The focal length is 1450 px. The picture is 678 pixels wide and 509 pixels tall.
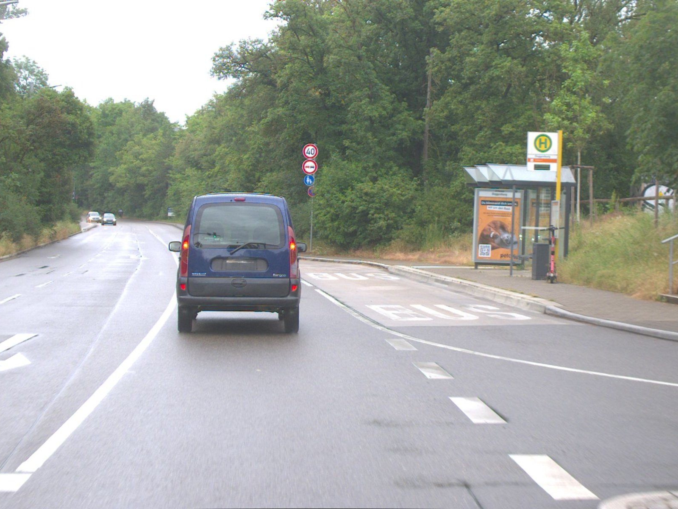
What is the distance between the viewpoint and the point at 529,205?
131 ft

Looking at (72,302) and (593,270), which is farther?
(593,270)

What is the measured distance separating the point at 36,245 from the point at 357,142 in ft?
44.9

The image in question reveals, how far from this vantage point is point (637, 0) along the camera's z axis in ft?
185

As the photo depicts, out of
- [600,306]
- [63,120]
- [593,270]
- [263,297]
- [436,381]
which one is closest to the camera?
[436,381]

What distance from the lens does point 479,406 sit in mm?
11719

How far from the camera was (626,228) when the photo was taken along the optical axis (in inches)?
1460

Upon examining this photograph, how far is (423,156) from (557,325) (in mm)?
39281

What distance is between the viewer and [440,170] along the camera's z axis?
5632 centimetres

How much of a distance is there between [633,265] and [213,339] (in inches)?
523

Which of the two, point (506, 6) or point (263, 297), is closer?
point (263, 297)

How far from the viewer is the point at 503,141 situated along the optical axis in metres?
51.8

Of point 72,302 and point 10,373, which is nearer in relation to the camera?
point 10,373

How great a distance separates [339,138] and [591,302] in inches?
1392

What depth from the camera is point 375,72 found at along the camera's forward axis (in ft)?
180

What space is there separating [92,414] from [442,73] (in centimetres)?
4620

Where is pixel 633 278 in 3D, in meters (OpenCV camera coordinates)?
(5.72, 0.47, 28.36)

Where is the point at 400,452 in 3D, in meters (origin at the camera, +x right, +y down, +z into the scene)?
(0.41, 1.30, 9.62)

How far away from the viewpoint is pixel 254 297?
59.3 ft

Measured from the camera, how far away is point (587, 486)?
8217 millimetres

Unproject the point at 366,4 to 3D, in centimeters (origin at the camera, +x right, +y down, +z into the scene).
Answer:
(104, -926, 5419)

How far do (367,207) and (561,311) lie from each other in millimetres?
31251

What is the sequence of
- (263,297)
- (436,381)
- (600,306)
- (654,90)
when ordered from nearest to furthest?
1. (436,381)
2. (263,297)
3. (600,306)
4. (654,90)
